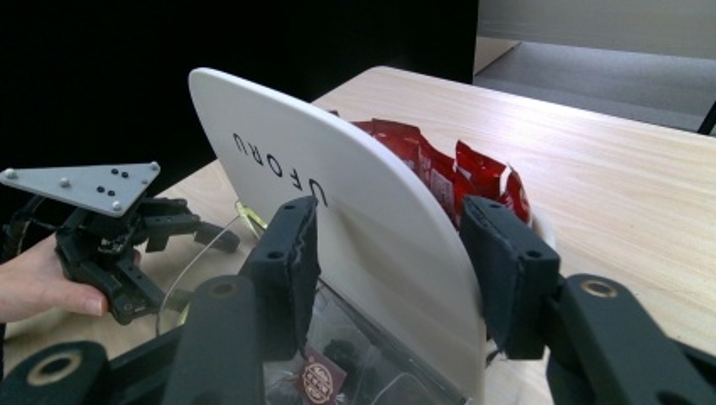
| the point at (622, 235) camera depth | 11.3 inches. |
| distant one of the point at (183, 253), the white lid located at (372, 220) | The point at (183, 253). |
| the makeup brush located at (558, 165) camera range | Makeup brush not visible. |
